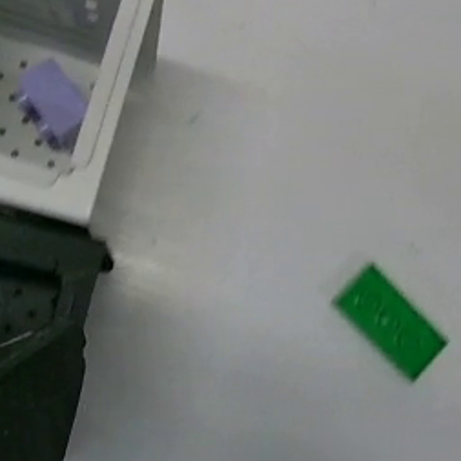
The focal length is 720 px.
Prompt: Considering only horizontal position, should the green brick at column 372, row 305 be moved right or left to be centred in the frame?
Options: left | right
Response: left

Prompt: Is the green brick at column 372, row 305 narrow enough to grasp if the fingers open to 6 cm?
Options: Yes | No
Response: Yes

